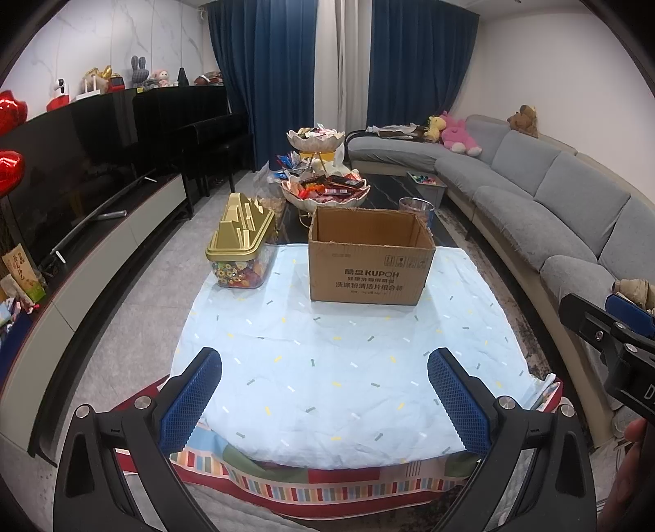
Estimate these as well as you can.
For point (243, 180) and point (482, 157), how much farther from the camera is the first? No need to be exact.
2 ft
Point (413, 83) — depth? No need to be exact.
7 ft
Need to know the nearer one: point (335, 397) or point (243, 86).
point (335, 397)
